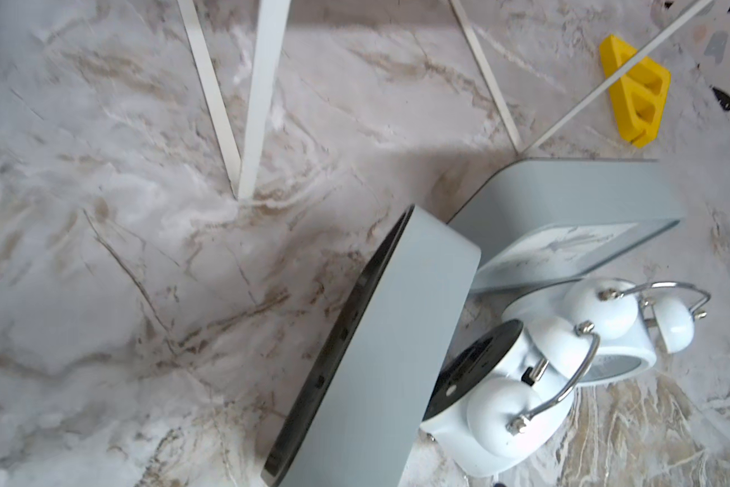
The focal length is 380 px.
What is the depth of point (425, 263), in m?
0.18
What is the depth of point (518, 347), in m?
0.20
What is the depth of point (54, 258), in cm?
22.3
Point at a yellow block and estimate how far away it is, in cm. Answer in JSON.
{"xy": [640, 89], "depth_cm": 43.4}
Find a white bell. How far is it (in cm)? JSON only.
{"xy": [615, 313], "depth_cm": 21.1}
